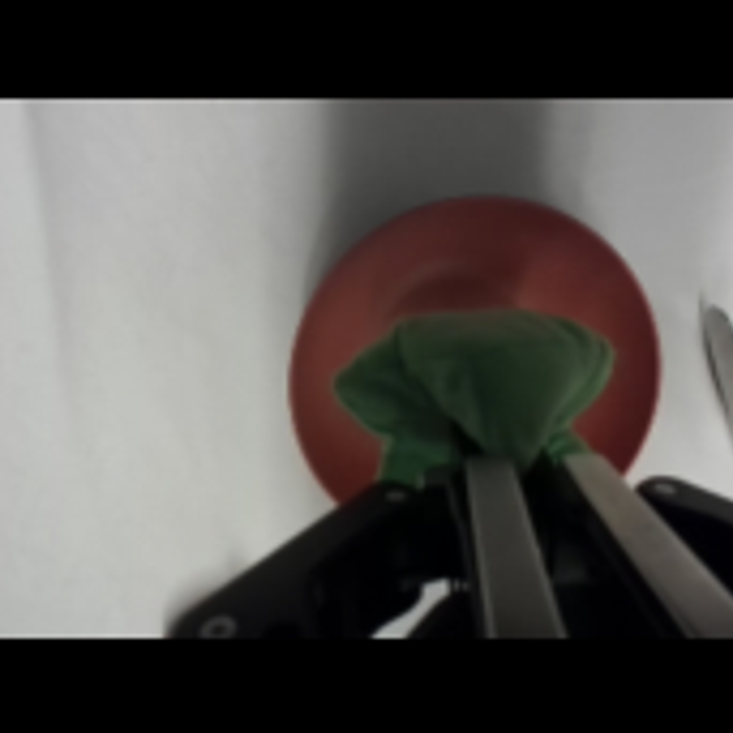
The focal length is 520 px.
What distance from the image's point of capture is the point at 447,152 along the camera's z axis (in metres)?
0.272

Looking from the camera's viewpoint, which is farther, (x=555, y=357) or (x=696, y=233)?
(x=696, y=233)

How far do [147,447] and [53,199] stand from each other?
0.469ft

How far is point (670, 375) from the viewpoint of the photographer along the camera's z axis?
0.300 metres

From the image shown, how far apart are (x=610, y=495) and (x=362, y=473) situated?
0.183 metres

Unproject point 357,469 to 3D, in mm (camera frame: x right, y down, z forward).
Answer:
(-4, 54, 270)

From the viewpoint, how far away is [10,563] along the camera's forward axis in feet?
1.081

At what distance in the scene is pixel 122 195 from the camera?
27.8 cm

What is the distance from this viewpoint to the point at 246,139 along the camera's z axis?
0.271m

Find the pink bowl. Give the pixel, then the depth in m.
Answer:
[486,280], 0.267 m

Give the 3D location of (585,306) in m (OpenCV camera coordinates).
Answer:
(0.109, -0.030, 0.254)

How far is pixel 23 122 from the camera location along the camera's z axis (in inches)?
10.65

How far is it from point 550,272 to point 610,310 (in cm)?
3.4

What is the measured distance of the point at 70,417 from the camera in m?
0.307

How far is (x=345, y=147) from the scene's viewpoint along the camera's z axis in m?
0.272

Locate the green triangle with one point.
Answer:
(473, 387)

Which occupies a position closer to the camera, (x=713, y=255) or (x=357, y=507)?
(x=357, y=507)

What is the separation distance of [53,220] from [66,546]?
194mm

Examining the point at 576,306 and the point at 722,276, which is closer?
the point at 576,306
